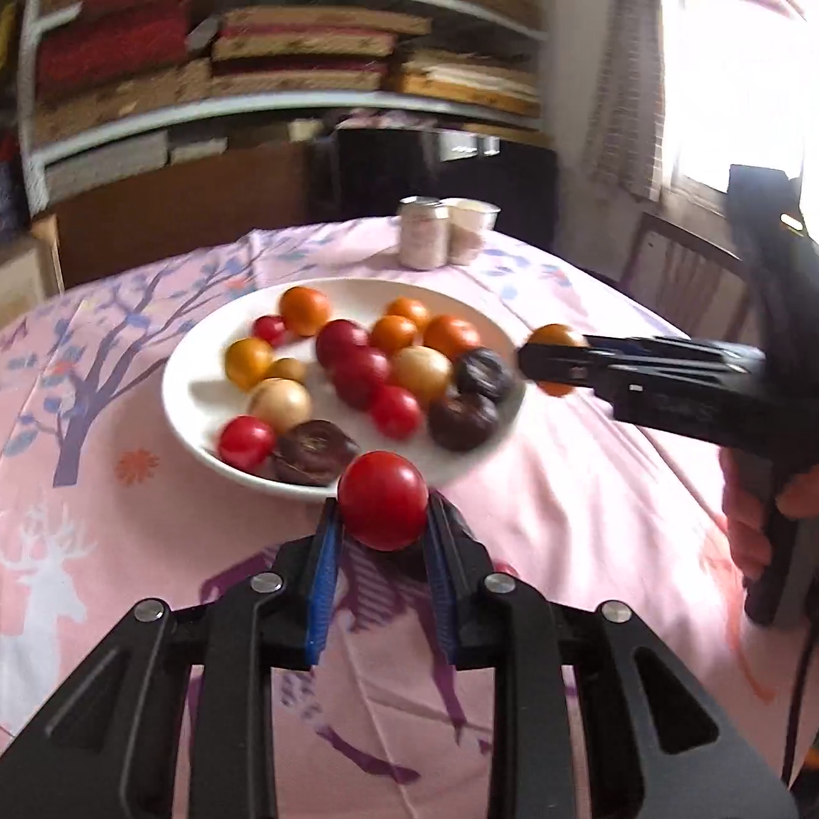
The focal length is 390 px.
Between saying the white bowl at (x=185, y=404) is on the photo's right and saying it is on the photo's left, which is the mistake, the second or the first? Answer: the first
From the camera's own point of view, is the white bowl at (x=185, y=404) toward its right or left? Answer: left
